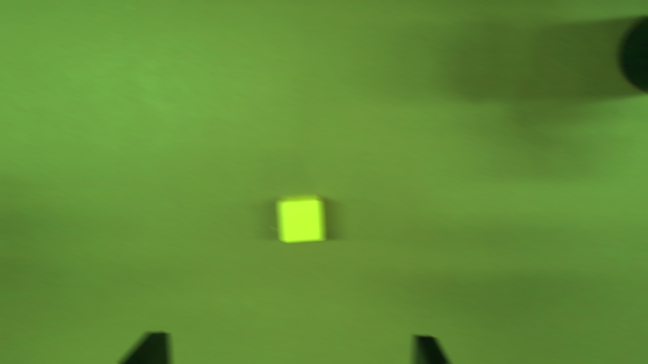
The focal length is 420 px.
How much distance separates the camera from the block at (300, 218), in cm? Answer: The depth is 50.0 cm.
